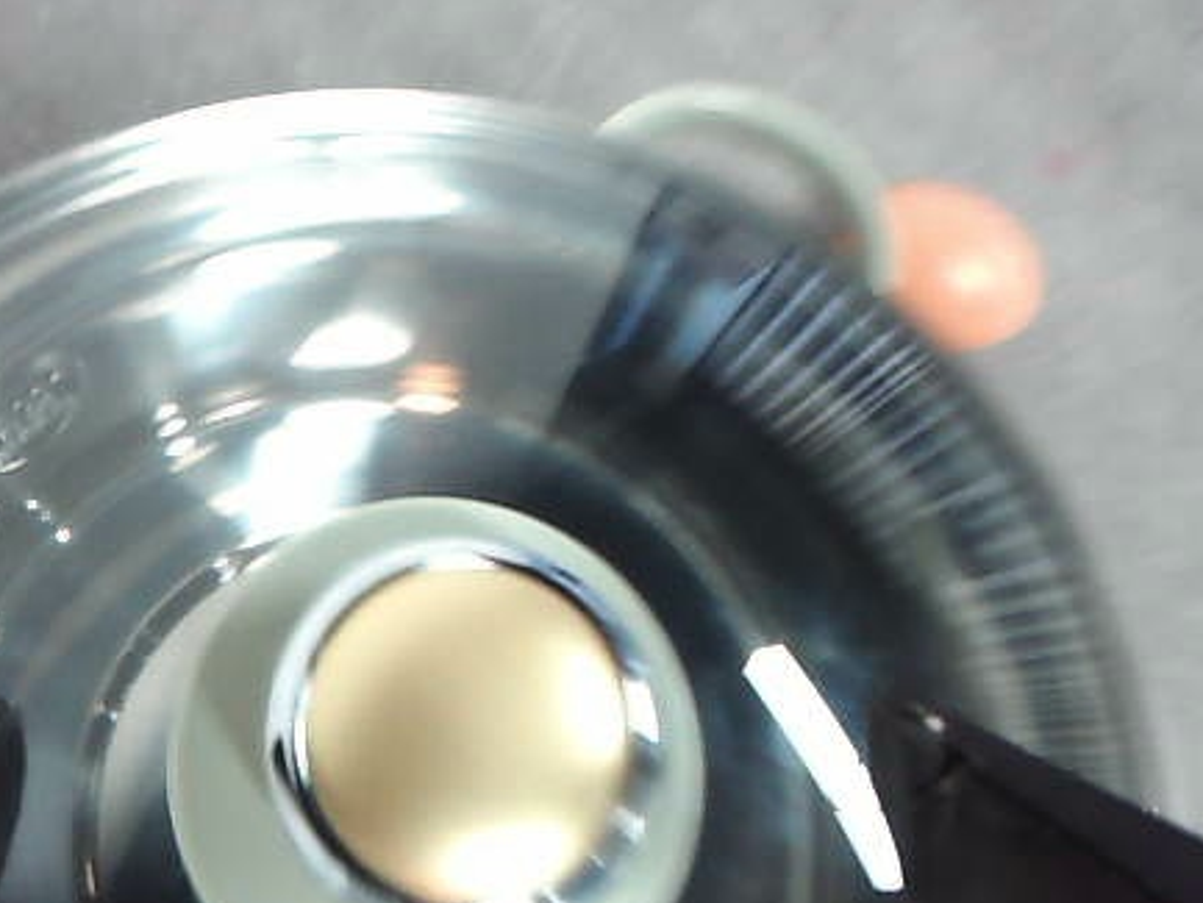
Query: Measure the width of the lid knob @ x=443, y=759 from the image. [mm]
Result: ~39 millimetres
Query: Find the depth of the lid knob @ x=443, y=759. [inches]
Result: ~5.7 inches
